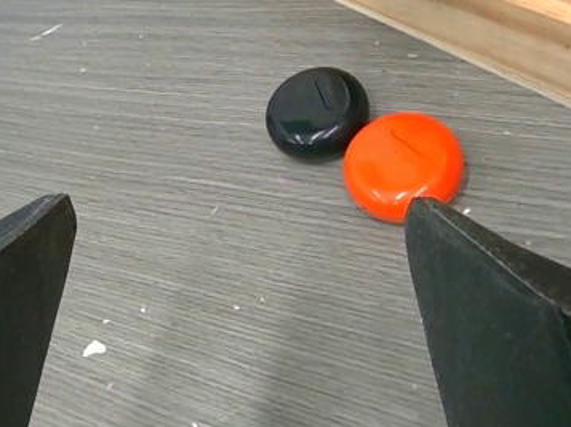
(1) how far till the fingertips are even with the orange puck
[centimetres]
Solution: ~7.4 centimetres.
